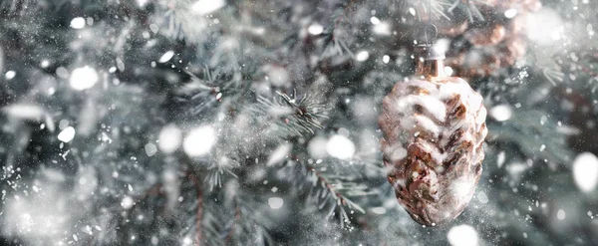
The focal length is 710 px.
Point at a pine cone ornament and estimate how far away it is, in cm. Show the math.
Location: (433, 141)
Edge pixels: (429, 46), (435, 223)
Span in the image = √((435 − 429)² + (223 − 46)²) = 177 px
True span ≈ 9.0 cm
Depth = focal length × true span / span in the image = 710 × 9.0 / 177 = 36.1 cm
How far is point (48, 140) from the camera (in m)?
0.425
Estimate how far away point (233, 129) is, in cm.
41.5
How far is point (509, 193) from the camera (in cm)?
45.3
